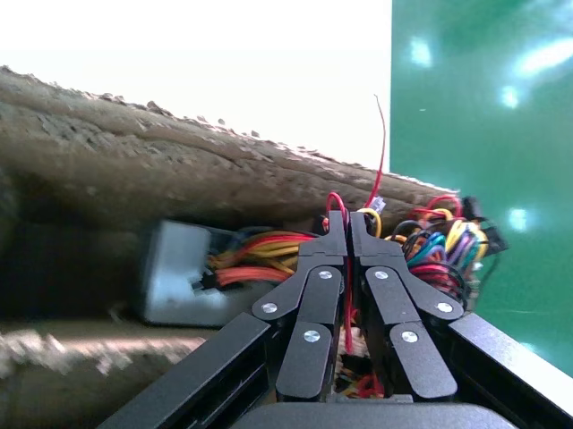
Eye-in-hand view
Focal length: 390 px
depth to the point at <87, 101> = 17.2 centimeters
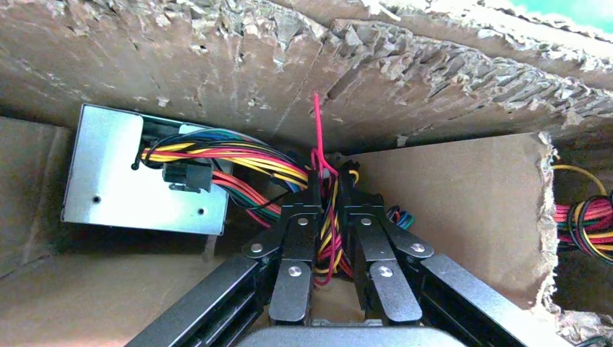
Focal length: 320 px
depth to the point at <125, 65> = 12.5 centimeters
